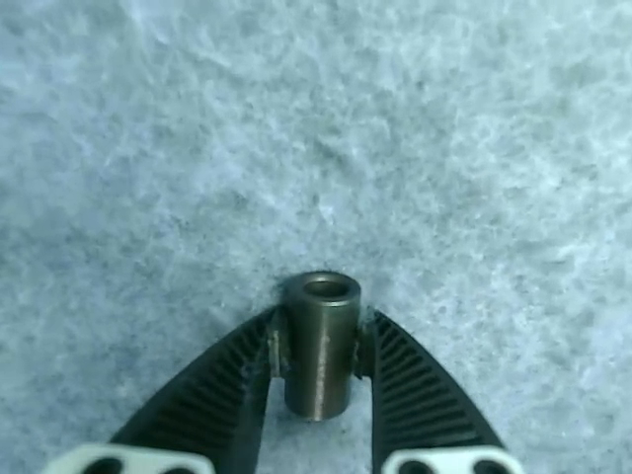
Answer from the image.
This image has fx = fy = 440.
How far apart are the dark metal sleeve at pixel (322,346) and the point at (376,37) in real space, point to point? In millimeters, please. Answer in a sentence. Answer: The direct distance between the dark metal sleeve at pixel (322,346) and the point at (376,37) works out to 71 millimeters.
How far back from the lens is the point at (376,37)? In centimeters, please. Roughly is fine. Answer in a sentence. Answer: From the lens, the point at (376,37) is about 9 centimeters away.
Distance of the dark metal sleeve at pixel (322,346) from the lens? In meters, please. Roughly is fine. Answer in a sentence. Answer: The camera is separated from the dark metal sleeve at pixel (322,346) by 0.11 meters.
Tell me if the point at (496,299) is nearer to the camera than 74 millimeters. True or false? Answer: False
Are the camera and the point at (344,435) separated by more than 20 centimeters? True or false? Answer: False
